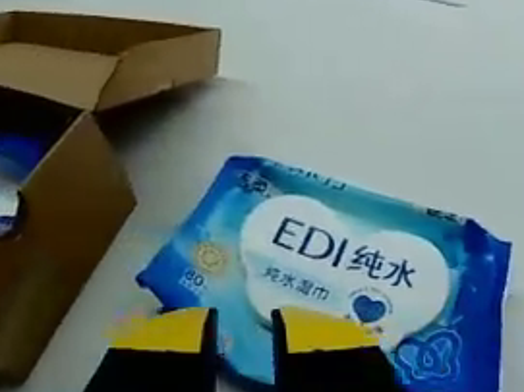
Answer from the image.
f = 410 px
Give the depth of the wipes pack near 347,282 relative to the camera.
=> 19.4 cm
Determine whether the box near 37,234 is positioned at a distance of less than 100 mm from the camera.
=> no
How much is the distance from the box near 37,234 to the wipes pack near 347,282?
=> 16.2 cm
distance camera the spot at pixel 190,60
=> 28.4 cm
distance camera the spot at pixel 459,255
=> 19.6 cm
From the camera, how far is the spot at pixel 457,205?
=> 25.3 cm
